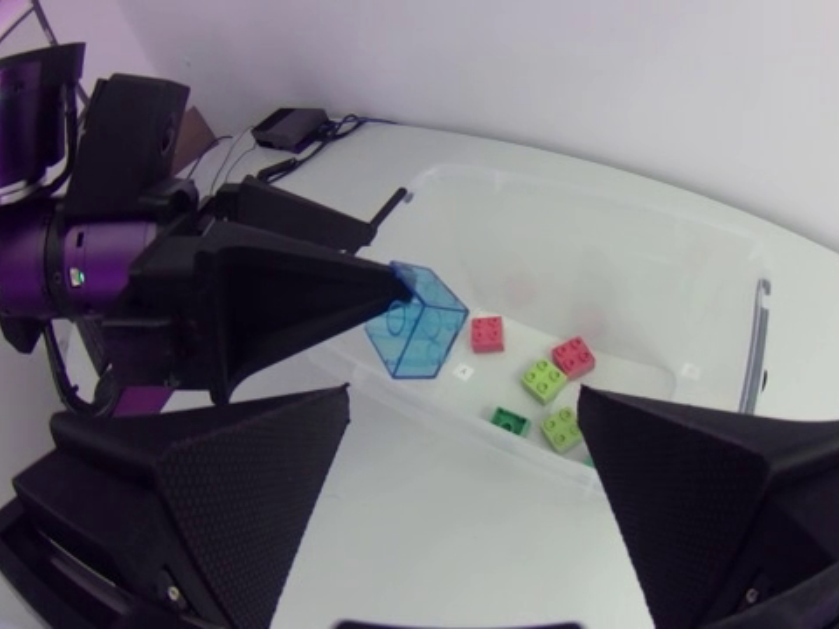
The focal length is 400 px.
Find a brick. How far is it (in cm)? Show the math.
Pixel: (416, 324)
Edge pixels: (394, 378), (436, 274)
Size in pixels = √((436 - 394)² + (378 - 274)²) = 112 px
True size ≈ 4.2 cm
Depth = focal length · true size / size in pixels = 400 · 4.2 / 112 = 15.0 cm
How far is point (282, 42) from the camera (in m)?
0.77
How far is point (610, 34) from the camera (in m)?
0.39
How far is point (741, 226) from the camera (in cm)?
43.0
